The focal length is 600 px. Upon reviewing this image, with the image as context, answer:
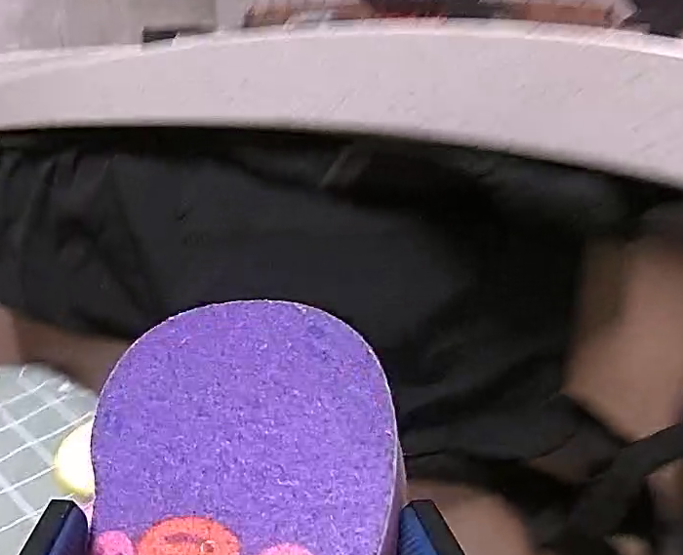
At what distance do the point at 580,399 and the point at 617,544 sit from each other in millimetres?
71

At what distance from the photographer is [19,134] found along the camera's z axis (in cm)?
53.3

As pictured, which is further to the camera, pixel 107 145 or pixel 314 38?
pixel 107 145

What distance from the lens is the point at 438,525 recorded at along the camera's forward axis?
104 millimetres

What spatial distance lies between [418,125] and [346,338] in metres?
0.171

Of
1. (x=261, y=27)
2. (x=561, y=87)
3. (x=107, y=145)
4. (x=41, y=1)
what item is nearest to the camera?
(x=561, y=87)

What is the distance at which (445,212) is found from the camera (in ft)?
0.924

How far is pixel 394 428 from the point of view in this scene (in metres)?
0.111

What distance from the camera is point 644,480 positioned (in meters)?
0.210

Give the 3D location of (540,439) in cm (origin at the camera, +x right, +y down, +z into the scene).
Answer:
(9.8, 7.5, 27.3)

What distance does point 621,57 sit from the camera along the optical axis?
0.208 meters

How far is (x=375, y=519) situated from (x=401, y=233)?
0.207 meters

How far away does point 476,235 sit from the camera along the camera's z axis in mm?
275

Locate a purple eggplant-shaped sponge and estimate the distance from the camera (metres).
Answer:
[233, 532], 0.100 metres

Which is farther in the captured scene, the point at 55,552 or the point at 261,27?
the point at 261,27

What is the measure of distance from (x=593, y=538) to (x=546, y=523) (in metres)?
0.050

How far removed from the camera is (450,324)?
28.9 cm

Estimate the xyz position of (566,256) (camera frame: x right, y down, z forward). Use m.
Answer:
(0.102, -0.012, 0.259)
